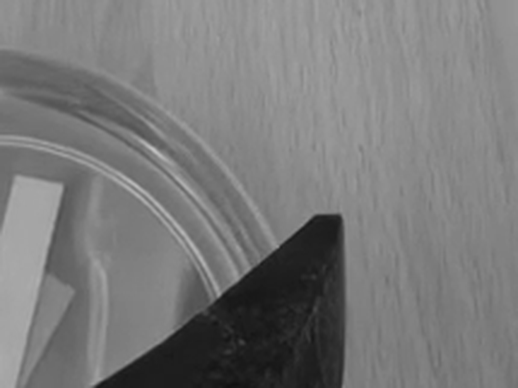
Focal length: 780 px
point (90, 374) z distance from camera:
17.2 cm
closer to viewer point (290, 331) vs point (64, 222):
point (290, 331)
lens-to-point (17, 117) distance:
17.9 cm
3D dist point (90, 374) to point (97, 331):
0.9 cm
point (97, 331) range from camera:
17.3 cm
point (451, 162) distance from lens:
16.0 cm
